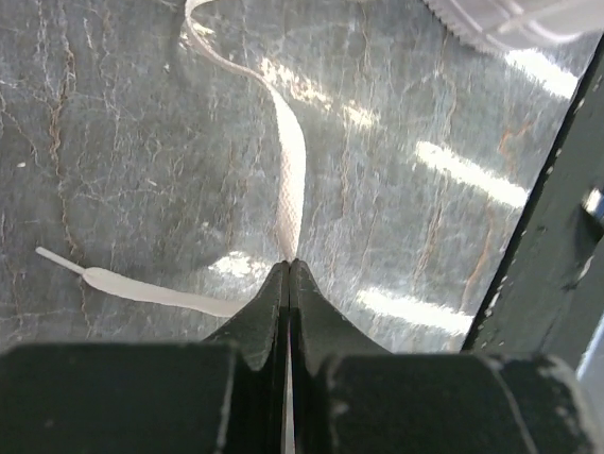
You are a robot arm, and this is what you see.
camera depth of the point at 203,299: 18.5cm
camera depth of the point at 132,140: 15.8cm
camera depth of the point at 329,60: 18.2cm
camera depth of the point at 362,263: 21.6cm
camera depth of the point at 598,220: 28.3cm
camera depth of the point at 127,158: 15.9cm
